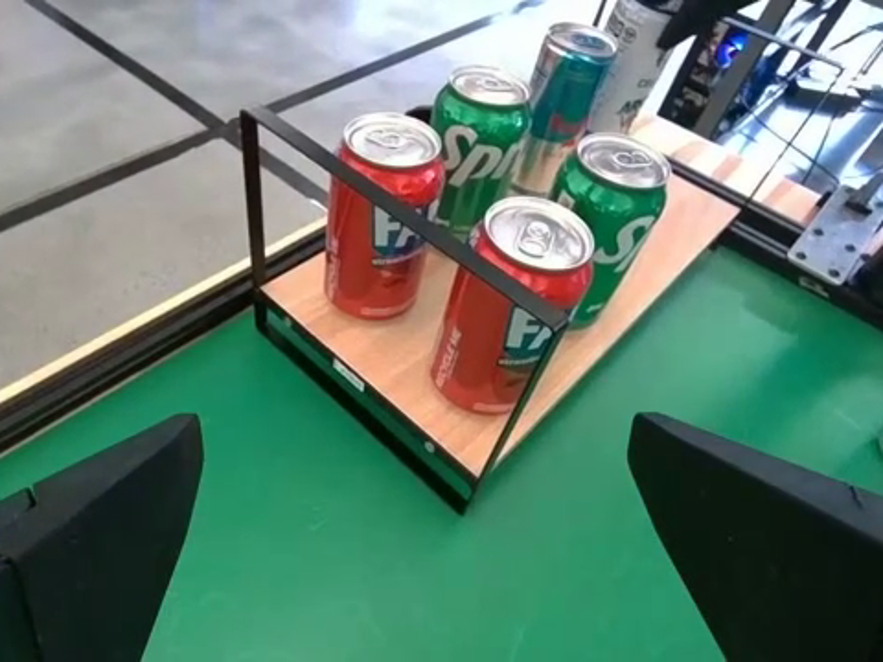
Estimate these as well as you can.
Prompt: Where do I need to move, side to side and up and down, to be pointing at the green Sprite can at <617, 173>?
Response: 13.5 centimeters right / 2.7 centimeters up

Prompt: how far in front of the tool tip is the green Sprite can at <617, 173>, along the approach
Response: 25.6 centimeters

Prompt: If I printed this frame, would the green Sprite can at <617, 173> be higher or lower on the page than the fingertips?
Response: higher

